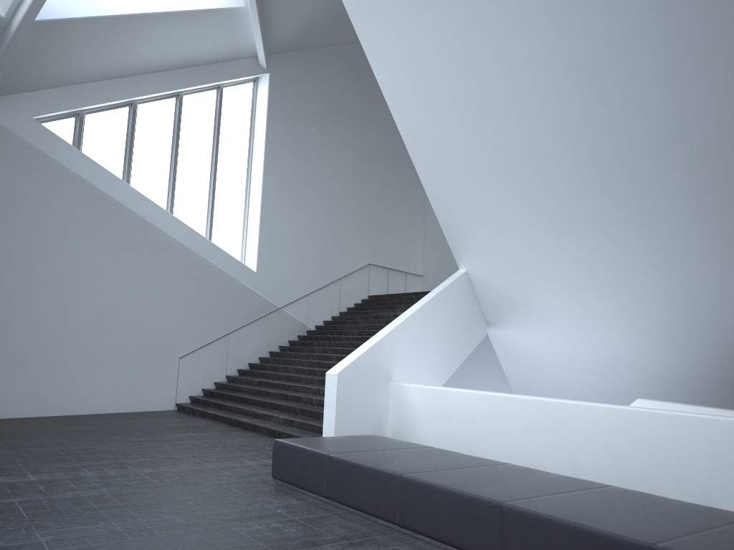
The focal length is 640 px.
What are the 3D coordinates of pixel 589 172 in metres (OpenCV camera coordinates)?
(3.46, -1.59, 9.89)

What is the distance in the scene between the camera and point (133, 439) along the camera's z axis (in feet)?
34.7

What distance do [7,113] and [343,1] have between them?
7.16 m

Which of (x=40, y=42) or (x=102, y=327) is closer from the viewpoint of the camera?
(x=40, y=42)

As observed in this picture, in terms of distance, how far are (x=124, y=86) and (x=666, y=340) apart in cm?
1288

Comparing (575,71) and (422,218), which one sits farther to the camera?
(422,218)

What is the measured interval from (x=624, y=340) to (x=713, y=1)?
755cm

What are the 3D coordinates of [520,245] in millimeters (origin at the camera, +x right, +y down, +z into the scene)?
(3108, -587, 12850)

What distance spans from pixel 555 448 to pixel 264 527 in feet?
15.1

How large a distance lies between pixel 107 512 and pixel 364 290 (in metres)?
16.0

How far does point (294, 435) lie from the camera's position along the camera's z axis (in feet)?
35.7

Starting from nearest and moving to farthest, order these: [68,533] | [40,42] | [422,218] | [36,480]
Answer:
[68,533], [36,480], [40,42], [422,218]

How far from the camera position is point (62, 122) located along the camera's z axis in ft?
46.6

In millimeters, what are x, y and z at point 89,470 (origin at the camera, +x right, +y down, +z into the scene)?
(-3457, 2431, 7911)

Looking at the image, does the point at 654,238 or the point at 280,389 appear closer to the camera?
the point at 654,238

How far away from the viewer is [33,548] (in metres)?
4.89

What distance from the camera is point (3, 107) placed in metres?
12.7

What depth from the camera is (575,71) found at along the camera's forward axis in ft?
28.3

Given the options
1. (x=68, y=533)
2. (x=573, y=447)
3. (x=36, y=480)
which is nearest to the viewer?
(x=68, y=533)

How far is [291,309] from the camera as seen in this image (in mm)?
18870

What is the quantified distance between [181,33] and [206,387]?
8.63m

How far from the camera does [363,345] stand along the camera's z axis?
1130 cm

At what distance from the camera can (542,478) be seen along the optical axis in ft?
18.6
